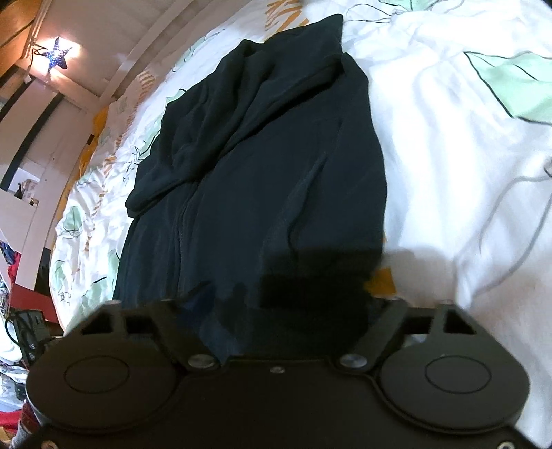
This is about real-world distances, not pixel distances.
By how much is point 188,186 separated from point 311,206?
198 mm

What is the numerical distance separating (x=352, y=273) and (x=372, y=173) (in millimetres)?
63

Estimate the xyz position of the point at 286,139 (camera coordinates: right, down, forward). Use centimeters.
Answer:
(0.5, -7.5, 20.6)

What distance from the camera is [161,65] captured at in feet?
3.303

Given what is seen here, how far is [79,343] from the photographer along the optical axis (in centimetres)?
5.0

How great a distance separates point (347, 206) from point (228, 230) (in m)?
0.108

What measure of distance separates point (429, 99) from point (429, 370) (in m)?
0.160

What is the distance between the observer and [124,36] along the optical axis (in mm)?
883

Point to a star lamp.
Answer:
[57, 54]

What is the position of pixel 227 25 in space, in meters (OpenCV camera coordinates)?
(-0.164, -0.626, 0.598)

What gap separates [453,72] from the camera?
123 mm

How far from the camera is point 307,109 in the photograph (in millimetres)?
204

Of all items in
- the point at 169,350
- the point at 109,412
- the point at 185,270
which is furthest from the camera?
the point at 185,270

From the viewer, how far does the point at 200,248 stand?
22.6 cm

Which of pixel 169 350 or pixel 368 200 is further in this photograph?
pixel 368 200

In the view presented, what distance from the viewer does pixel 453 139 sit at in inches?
4.59

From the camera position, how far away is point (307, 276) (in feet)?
0.432

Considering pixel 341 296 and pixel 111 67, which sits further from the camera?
pixel 111 67
